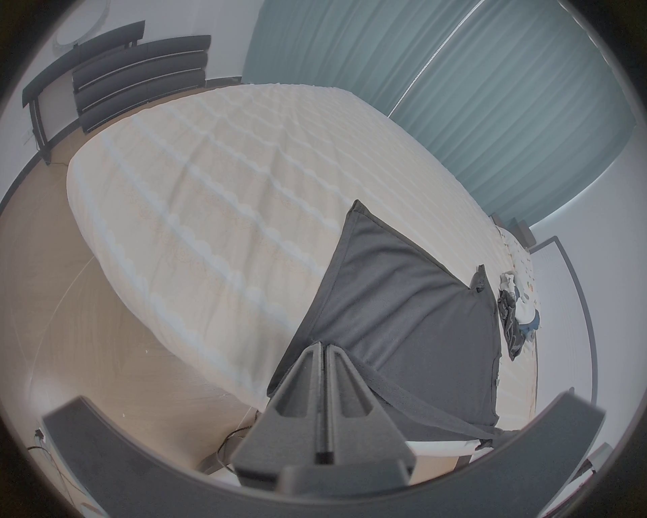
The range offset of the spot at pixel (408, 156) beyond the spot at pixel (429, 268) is thirty-two centimetres.
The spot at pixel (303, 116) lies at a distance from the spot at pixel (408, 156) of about forty-eight centimetres.
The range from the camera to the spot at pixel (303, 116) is forty-two centimetres.
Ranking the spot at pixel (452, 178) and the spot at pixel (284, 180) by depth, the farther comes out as the spot at pixel (452, 178).
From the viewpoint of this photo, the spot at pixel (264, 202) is twenty-three centimetres away.
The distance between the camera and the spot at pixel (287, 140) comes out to thirty-three centimetres.
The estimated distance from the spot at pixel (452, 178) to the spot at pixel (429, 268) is one hundred three centimetres.
